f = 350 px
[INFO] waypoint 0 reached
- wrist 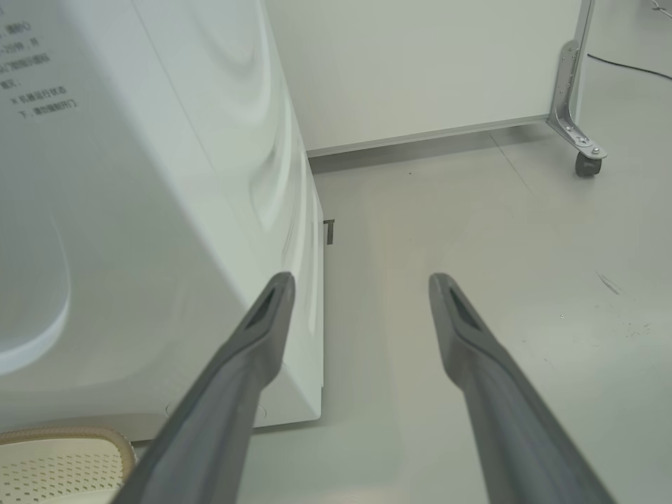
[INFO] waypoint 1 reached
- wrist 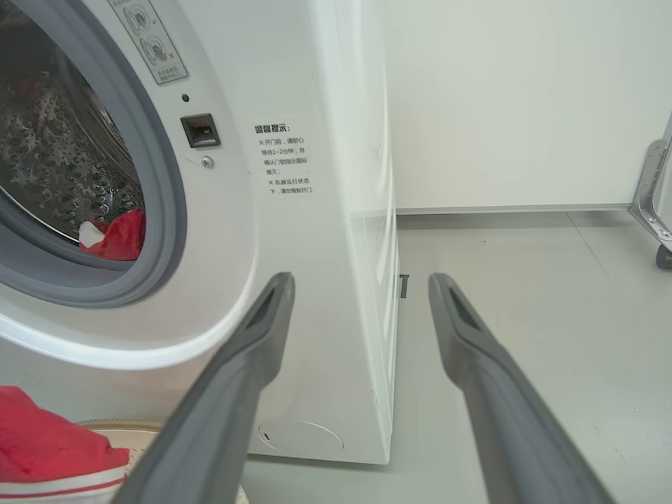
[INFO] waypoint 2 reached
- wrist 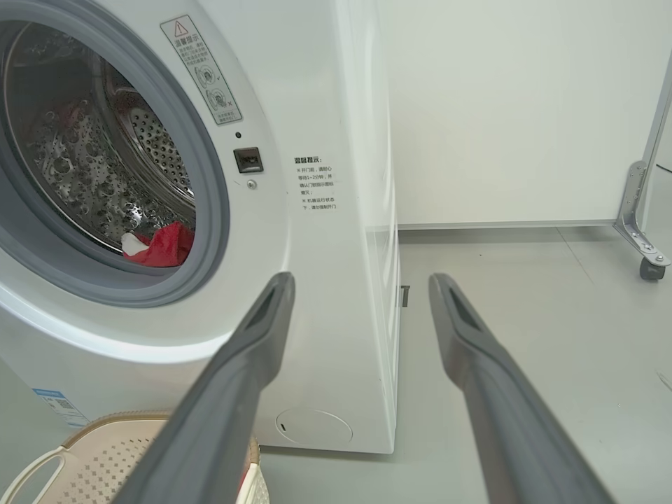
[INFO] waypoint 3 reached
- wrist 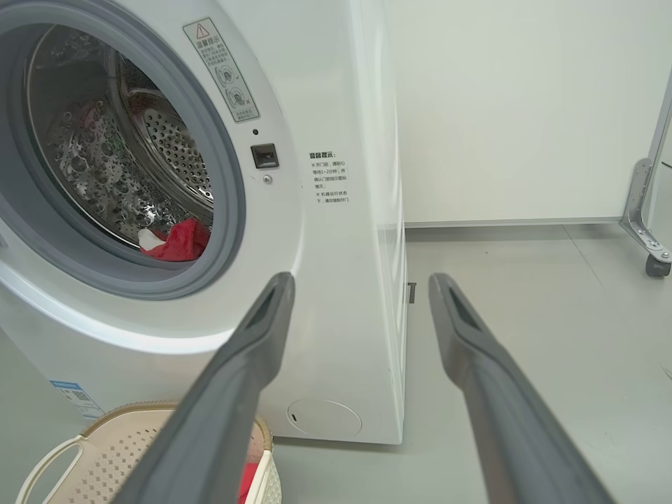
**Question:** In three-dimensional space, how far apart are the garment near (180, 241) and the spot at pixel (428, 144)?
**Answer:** It's about 62.9 centimeters.

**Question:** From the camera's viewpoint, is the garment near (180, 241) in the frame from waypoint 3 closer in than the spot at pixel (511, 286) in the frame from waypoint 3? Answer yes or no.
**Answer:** yes

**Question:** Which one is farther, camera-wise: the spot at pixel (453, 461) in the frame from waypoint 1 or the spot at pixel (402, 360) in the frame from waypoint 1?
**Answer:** Looks like the spot at pixel (402, 360) in the frame from waypoint 1.

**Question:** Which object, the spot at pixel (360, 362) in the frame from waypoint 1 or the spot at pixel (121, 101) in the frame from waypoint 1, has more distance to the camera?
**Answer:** It's the spot at pixel (360, 362) in the frame from waypoint 1.

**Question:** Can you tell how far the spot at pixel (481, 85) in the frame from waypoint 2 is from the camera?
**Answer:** 74.4 centimeters from the camera.

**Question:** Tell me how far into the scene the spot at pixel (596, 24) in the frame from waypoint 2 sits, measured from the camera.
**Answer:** 64.8 centimeters.

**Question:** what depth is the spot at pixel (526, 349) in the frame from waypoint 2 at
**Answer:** It's 64.1 centimeters away.

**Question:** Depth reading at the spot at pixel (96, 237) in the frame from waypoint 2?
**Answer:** Estimated at 48.1 centimeters.

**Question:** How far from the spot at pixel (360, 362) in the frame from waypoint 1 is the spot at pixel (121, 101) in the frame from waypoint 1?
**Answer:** Looks like 27.5 centimeters.

